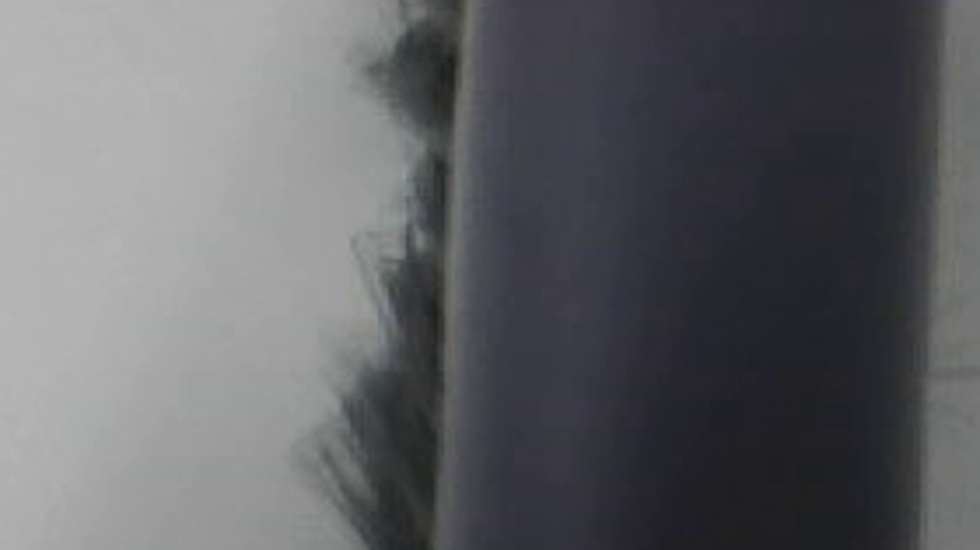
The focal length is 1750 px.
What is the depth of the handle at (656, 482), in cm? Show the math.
True size ≈ 3.0 cm
Edge pixels: (444, 474), (919, 492)
Size in pixels = √((919 − 444)² + (492 − 474)²) = 475 px
Distance = focal length × true size / size in pixels = 1750 × 3.0 / 475 = 11.1 cm
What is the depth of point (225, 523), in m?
0.18
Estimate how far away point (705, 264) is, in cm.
10.5
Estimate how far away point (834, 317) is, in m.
0.11
